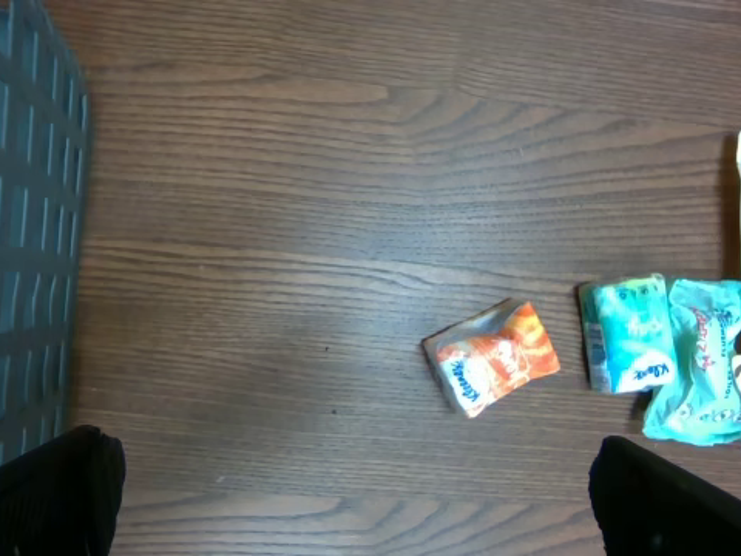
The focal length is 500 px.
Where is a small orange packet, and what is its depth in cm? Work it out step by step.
Location: (493, 352)
Edge pixels: (438, 383), (544, 330)
Apparent size = √((544 − 438)² + (383 − 330)²) = 119 px
Physical size ≈ 7.7 cm
Depth = focal length × physical size ÷ apparent size = 500 × 7.7 ÷ 119 = 32.4 cm
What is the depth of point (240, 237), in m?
0.336
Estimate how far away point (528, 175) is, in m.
0.358
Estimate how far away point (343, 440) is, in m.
0.339
